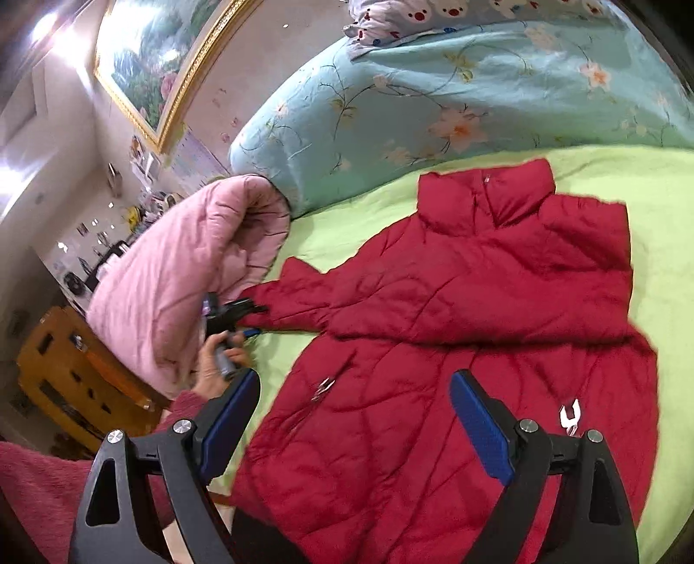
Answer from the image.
Out of the teal floral duvet at column 456, row 100 and the red puffer jacket at column 456, row 355, which is closer in?

the red puffer jacket

I need the actual distance from the teal floral duvet at column 456, row 100 to the spot at pixel column 438, row 440, not the on-screen one.

around 20 inches

Is the spot at pixel column 386, row 282 nearer the camera than the spot at pixel column 330, row 237, or is it the reverse?

the spot at pixel column 386, row 282

Tell me how much more distant the spot at pixel column 249, row 93 is than the spot at pixel column 357, row 263.

around 9 inches

What is the depth value of the spot at pixel column 438, row 440?

around 9 inches

